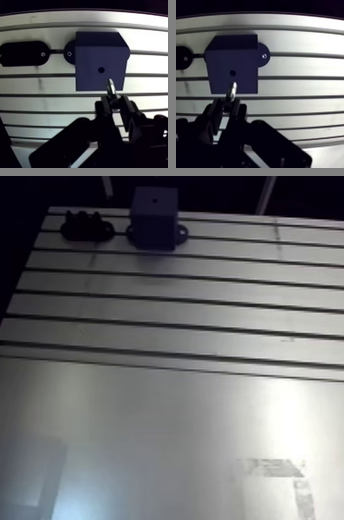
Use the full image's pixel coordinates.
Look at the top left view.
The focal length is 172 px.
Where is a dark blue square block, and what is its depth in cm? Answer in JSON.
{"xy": [94, 51], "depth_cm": 23.0}
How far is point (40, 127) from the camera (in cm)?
41.8
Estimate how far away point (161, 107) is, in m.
0.390
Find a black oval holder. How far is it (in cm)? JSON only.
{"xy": [23, 52], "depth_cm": 28.9}
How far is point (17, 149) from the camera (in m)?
0.456
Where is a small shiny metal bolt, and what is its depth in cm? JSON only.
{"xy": [110, 86], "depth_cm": 19.9}
